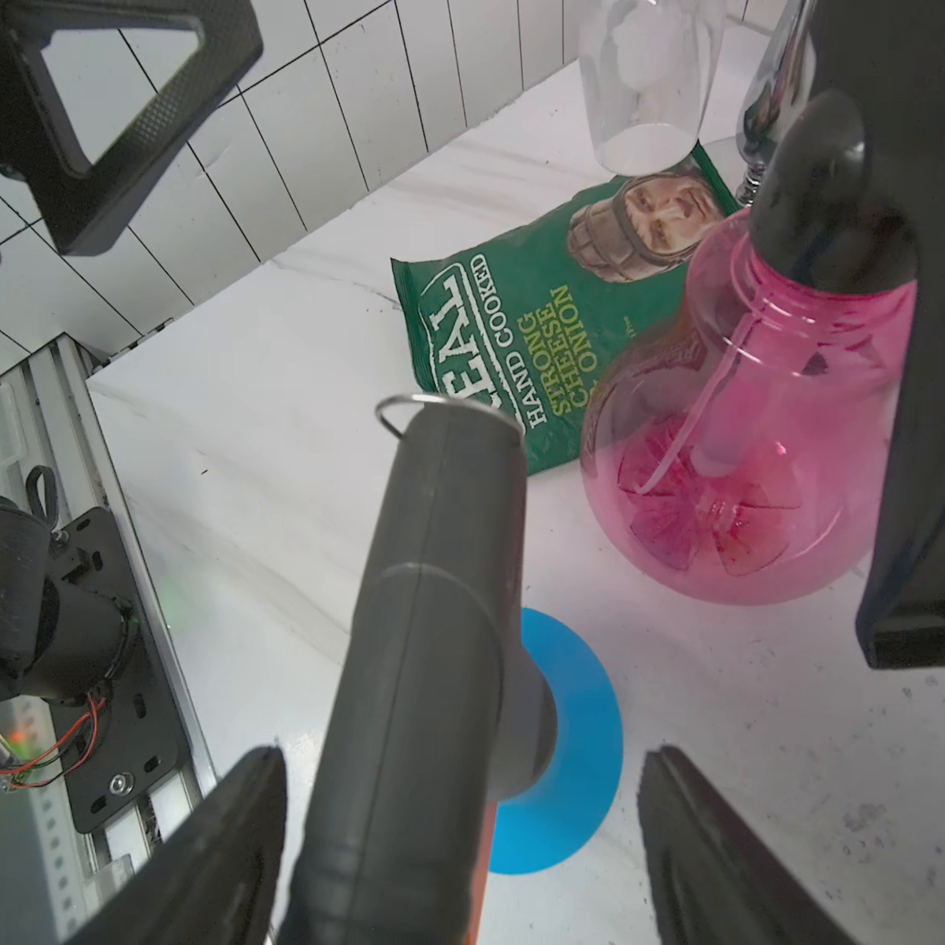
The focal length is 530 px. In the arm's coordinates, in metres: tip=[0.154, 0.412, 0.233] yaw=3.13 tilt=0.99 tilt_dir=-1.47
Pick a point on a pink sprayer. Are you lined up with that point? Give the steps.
Pink sprayer: at (739, 415)
Spot straight below the gripper: (466, 774)
Error right in the image ≈ 0.096 m
Error up in the image ≈ 0.119 m
Image right, in the arm's axes = (cos(yaw), sin(yaw)) = (cos(3.13), sin(3.13)) = (-1.000, 0.012)
Image up, in the arm's axes = (-sin(yaw), cos(yaw)) = (-0.012, -1.000)
Move = error right × image right + error up × image up = 0.096 × (-1.000, 0.012) + 0.119 × (-0.012, -1.000) = (-0.097, -0.118) m
Goal = tip + move = (0.154, 0.412) + (-0.097, -0.118) = (0.057, 0.294) m
Length of the move = √((-0.097)² + (-0.118)²) = 0.153 m
Lined up (within 0.02 m)? 0.153 ≥ 0.02, so no
